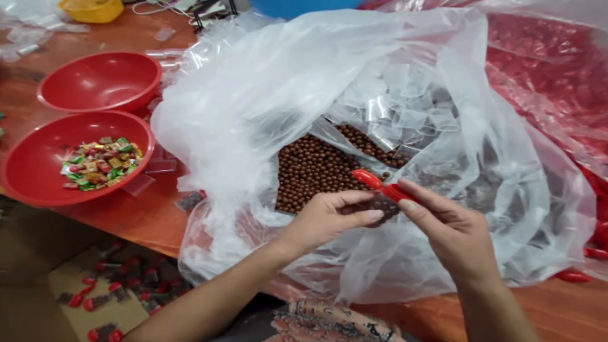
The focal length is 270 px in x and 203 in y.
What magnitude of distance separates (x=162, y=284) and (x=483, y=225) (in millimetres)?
834

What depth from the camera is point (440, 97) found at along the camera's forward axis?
1.628 feet

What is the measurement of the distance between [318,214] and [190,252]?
0.789 ft

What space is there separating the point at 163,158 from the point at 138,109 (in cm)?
15.1

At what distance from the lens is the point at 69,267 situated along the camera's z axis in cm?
77.5

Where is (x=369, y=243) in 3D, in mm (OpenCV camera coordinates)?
(82, 120, 336)

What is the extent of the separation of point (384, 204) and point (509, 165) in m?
0.215

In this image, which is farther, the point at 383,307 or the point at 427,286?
the point at 383,307

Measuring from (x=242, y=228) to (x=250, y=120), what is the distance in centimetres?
19.9

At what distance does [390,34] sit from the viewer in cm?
38.4

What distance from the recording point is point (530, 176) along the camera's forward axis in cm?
35.3

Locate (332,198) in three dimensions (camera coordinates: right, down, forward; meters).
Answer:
(0.031, 0.040, 0.298)

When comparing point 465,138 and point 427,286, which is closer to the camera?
point 427,286

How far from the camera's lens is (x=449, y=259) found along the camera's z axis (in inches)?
10.14

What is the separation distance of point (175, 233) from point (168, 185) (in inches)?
4.73

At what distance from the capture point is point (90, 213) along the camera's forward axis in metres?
0.494

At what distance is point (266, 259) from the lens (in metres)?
0.272

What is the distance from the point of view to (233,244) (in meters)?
0.377

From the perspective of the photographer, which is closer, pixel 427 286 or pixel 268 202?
pixel 427 286

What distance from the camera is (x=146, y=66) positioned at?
606 millimetres

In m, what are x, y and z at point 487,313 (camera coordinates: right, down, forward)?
(0.175, 0.180, 0.260)
